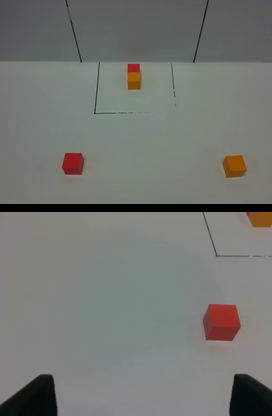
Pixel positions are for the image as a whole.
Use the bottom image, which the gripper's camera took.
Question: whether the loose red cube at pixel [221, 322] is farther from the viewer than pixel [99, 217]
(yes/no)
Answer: no

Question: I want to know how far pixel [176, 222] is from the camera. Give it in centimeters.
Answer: 45.3 centimeters

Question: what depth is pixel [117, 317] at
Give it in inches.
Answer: 12.9 inches

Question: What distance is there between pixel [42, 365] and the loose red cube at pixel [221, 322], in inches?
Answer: 9.4 inches

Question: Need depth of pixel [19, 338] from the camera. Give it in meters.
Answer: 0.312 meters

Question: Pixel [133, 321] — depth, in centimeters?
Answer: 32.5 centimeters

